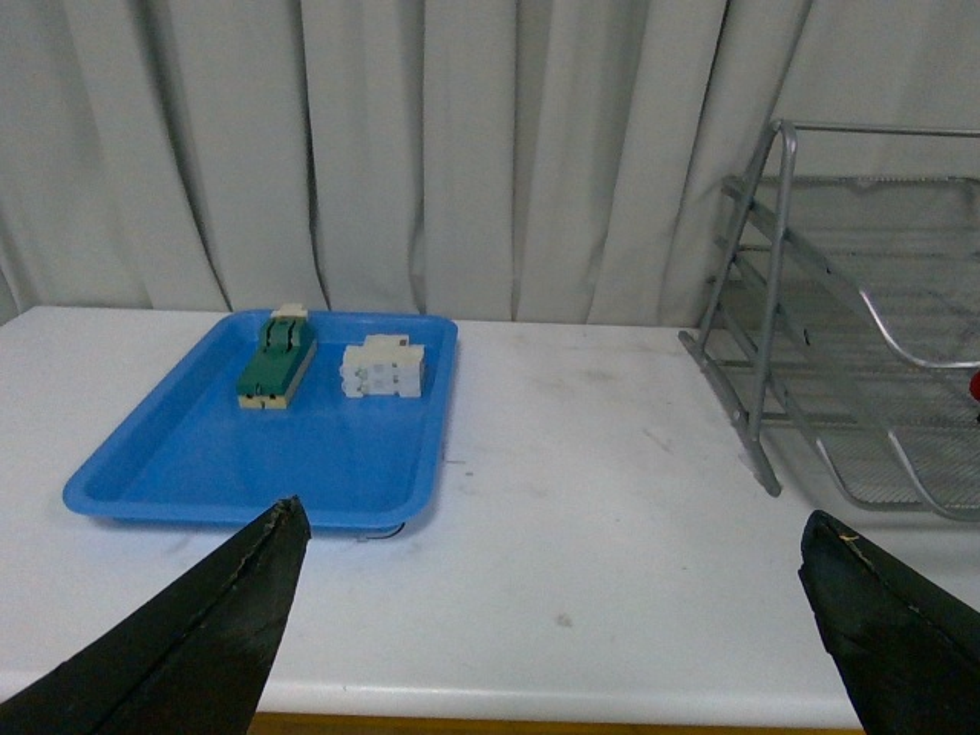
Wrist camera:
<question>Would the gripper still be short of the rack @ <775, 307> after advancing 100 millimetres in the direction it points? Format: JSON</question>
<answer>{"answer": true}</answer>
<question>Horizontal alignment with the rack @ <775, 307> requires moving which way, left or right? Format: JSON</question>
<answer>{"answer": "right"}</answer>
